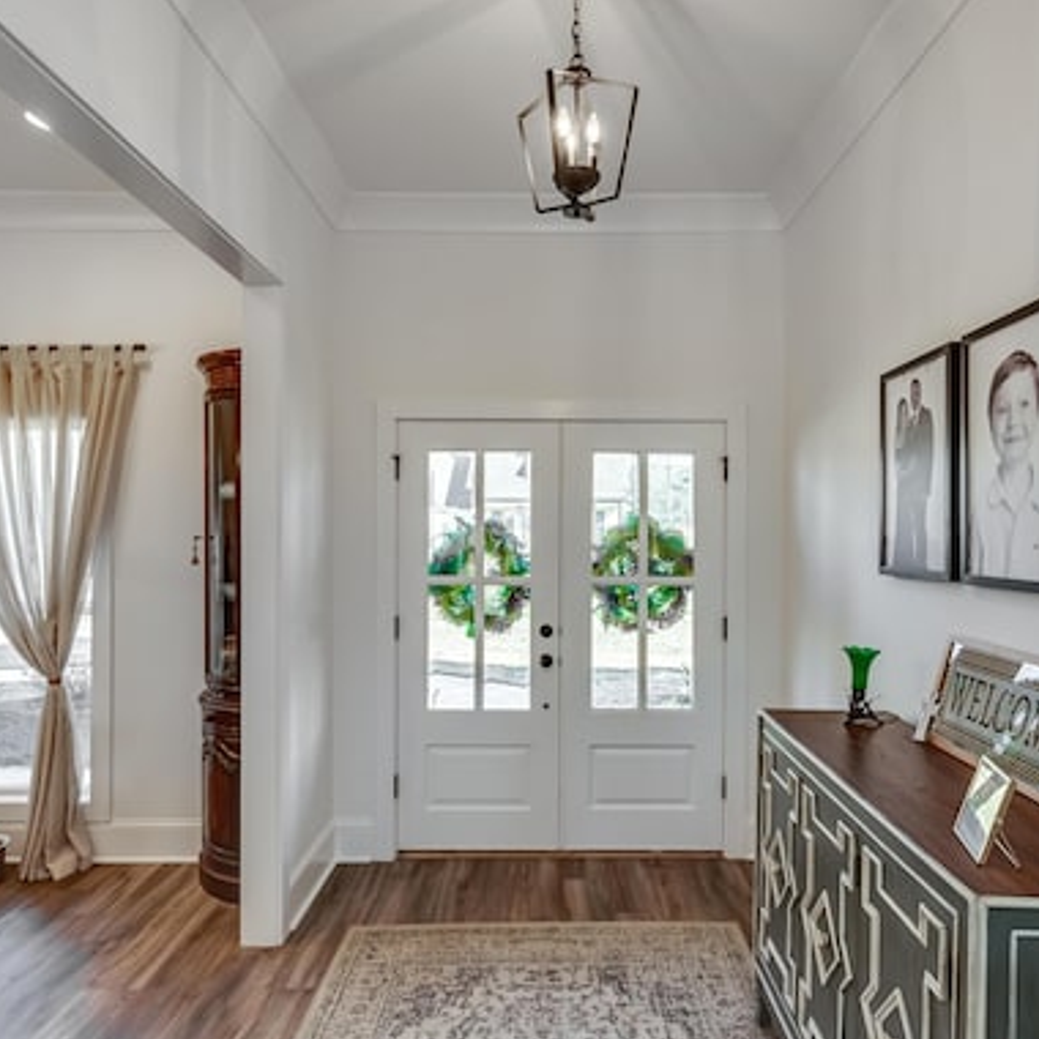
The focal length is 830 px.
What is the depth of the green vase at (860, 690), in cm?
248.4
